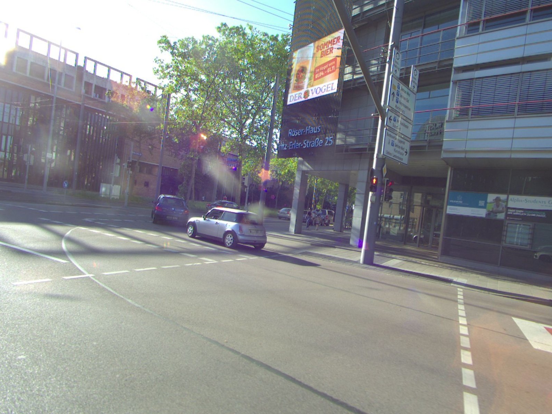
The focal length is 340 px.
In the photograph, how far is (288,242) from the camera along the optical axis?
670 inches

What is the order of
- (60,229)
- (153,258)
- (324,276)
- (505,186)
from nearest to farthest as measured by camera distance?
1. (153,258)
2. (324,276)
3. (60,229)
4. (505,186)

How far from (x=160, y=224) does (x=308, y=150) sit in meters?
8.81

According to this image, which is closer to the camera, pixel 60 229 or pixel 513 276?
pixel 60 229

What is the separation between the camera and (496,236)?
13.8 meters

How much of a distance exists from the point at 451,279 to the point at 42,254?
38.0ft

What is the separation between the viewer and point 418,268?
12.6 meters

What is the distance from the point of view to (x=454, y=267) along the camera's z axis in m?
13.6

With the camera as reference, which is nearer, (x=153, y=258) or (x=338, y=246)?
(x=153, y=258)

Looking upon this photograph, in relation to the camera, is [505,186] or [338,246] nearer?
[505,186]

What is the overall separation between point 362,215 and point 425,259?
3701 mm

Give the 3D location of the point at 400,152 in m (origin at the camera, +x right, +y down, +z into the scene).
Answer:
(4.92, -2.06, 13.16)

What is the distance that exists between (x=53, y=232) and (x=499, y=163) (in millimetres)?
15892

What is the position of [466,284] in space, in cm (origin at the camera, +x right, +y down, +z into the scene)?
(621, 241, 1063)

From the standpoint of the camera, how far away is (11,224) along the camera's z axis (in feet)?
36.9

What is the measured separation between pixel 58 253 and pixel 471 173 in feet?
50.3

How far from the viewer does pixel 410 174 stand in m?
20.1

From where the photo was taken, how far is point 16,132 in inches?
1839

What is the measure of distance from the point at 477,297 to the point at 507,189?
7.20m

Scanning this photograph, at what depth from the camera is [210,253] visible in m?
10.8

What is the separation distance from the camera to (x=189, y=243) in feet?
40.1

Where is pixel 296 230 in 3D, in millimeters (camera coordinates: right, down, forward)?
(1370, 1490, 21705)

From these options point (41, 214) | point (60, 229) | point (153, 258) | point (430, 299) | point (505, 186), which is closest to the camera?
point (430, 299)
